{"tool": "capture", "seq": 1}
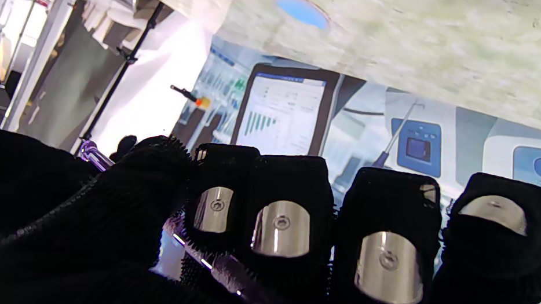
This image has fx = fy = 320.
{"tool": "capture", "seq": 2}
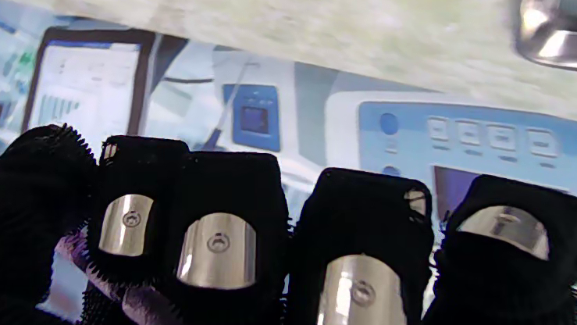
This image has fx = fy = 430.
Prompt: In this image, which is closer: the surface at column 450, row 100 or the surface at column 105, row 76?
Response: The surface at column 450, row 100 sits closer.

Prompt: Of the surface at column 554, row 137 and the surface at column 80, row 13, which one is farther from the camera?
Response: My answer is the surface at column 80, row 13.

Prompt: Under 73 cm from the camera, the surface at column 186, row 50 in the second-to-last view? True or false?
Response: false

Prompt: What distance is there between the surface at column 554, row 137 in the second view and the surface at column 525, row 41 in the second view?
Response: Estimated: 26.3 cm.

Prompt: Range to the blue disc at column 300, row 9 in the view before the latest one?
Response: Around 45.6 cm.

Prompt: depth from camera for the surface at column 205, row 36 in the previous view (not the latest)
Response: Estimated at 123.5 cm.

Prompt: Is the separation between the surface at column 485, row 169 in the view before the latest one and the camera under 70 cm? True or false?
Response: true

